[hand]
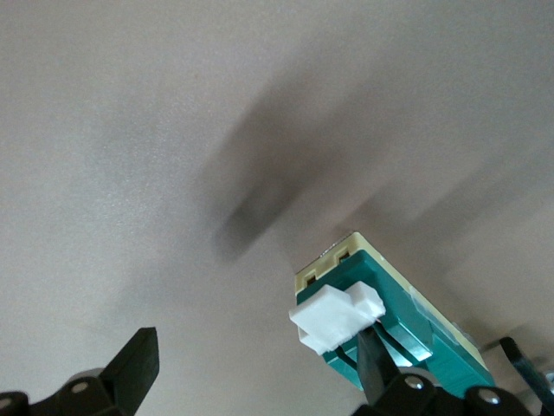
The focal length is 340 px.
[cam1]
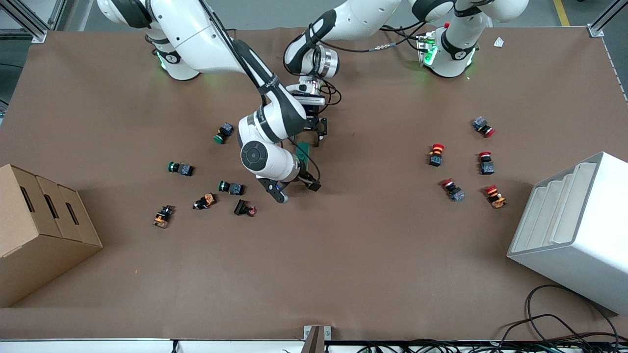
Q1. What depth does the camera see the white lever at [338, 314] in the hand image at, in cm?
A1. 13.6

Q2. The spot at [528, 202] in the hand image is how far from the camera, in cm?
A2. 15.7

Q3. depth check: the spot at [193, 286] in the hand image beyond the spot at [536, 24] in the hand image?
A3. yes

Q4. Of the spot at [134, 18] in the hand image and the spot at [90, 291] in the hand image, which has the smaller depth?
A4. spot at [134, 18] in the hand image

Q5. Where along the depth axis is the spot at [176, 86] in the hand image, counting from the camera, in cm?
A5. 14.0

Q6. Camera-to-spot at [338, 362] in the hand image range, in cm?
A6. 15.2

